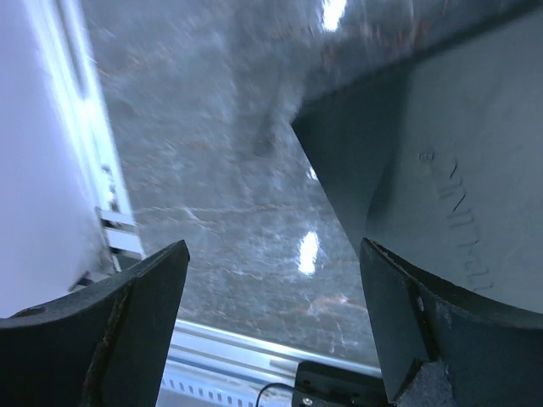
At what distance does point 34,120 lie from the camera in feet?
0.703

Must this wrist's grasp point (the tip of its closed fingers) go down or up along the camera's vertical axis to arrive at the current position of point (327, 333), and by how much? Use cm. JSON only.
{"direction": "down", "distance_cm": 7.9}

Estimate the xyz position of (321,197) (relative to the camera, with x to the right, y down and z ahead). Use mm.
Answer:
(26, -4, 188)

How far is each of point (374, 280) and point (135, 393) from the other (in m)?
0.089

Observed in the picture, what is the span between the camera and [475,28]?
129mm

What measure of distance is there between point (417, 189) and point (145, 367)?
130mm

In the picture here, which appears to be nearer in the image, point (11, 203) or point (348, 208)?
point (348, 208)

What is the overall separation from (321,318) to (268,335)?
0.053 metres

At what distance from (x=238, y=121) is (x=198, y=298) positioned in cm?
15.7

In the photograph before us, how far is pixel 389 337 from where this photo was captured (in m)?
0.110

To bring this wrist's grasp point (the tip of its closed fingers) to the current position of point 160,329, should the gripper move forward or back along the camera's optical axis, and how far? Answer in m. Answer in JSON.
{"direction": "back", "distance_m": 0.036}

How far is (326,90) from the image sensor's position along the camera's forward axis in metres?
0.156

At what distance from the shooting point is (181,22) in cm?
15.5

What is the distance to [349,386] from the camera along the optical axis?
0.261m

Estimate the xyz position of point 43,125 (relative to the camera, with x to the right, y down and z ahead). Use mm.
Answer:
(-156, -53, 220)

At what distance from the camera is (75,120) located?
0.720 ft

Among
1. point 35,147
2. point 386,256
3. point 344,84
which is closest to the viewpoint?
point 386,256

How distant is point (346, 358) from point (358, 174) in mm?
173

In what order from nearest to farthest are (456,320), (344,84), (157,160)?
1. (456,320)
2. (344,84)
3. (157,160)

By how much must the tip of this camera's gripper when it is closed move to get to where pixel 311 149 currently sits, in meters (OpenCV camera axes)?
(0.019, -0.045, 0.010)

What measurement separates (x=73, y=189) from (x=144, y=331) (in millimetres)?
203

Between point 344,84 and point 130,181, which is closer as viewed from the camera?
point 344,84

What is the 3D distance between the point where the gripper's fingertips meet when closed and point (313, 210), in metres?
0.053

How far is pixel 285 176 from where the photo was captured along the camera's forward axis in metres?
0.186

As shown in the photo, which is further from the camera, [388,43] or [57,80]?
[57,80]

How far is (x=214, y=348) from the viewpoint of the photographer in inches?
11.81

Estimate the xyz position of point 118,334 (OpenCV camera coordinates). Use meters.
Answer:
(-0.040, 0.033, 0.083)
